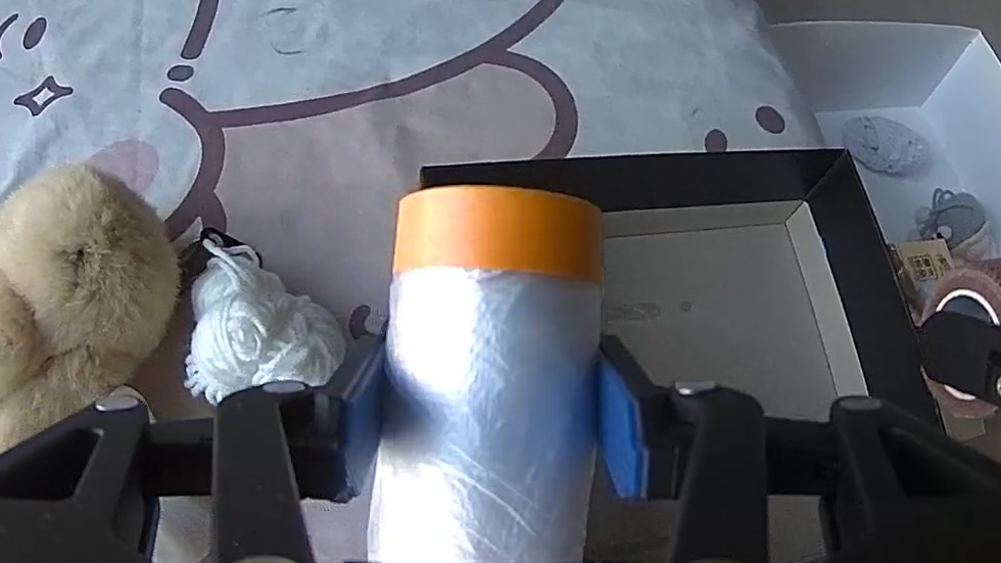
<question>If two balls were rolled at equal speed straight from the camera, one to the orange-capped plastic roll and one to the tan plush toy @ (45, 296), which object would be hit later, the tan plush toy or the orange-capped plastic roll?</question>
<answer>the tan plush toy</answer>
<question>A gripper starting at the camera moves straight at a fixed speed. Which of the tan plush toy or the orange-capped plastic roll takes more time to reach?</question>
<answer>the tan plush toy</answer>
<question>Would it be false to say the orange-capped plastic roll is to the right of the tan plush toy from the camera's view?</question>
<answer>no</answer>
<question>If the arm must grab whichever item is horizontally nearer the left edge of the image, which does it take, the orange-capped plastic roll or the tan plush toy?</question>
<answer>the tan plush toy</answer>
